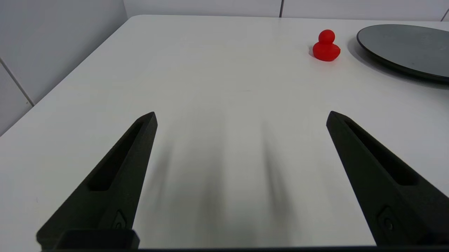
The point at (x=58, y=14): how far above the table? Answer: roughly 7.2 cm
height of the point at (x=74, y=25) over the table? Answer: roughly 4.8 cm
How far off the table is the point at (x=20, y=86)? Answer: roughly 2.6 cm
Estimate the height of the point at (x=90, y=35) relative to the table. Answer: roughly 1.6 cm
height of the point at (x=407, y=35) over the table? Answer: roughly 1.6 cm
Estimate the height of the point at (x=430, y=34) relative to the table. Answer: roughly 2.0 cm
